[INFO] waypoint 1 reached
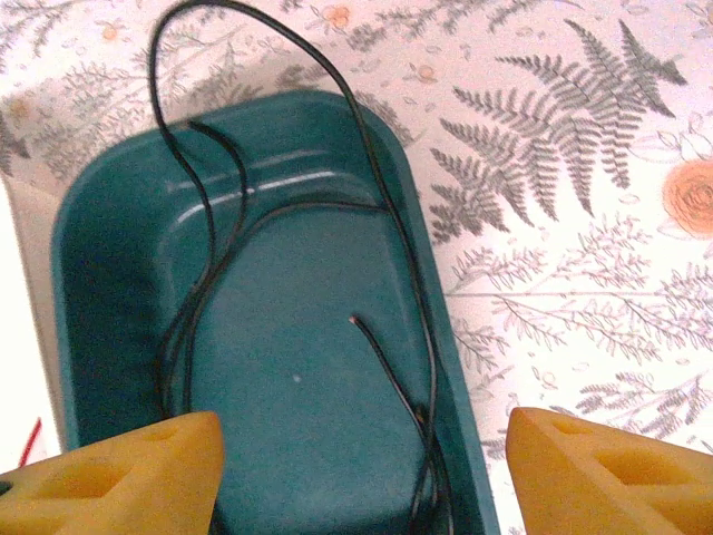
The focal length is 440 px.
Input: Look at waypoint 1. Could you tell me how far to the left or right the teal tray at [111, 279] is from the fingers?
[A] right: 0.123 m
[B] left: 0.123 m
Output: B
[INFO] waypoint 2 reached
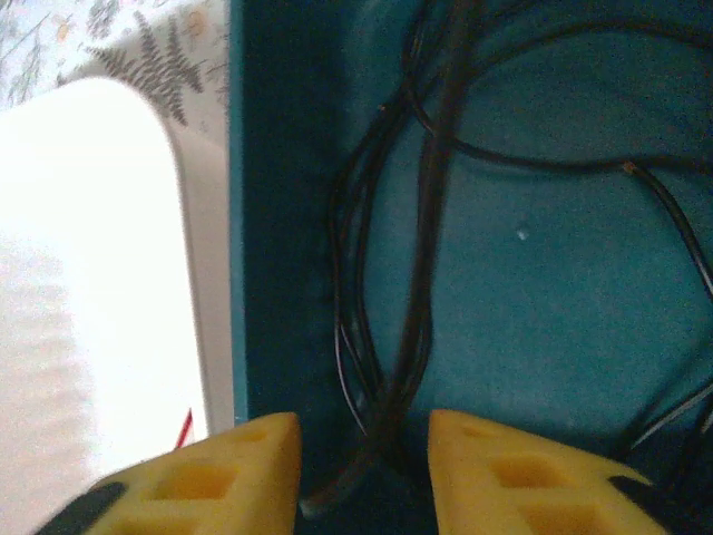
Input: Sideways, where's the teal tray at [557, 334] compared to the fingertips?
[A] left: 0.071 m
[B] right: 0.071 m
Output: B
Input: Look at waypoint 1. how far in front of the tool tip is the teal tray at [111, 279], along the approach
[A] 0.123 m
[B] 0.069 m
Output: A
